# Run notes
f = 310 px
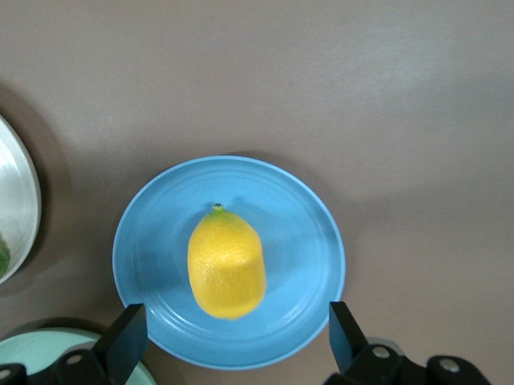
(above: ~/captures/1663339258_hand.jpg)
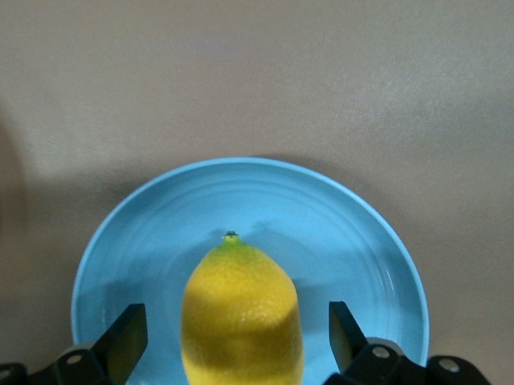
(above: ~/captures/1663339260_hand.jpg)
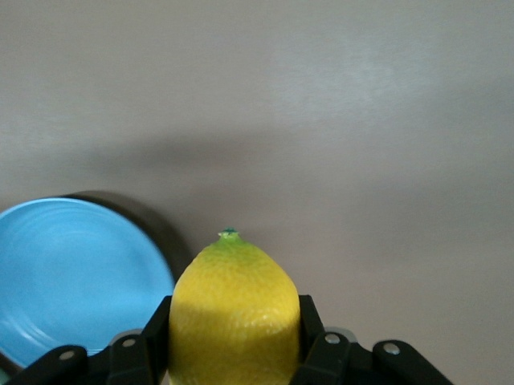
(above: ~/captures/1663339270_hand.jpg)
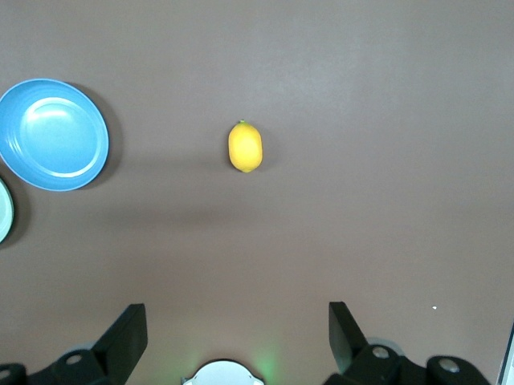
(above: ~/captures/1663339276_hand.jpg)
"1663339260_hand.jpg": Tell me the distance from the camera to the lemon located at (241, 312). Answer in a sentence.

Its depth is about 133 millimeters.

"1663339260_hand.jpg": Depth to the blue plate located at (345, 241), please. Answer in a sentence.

That's 172 millimeters.

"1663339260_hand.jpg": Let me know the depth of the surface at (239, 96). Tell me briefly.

Close to 179 millimeters.

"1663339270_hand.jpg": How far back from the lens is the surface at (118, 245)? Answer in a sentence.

The camera is 302 millimeters from the surface at (118, 245).

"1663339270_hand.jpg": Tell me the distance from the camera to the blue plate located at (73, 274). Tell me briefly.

Maybe 312 millimeters.

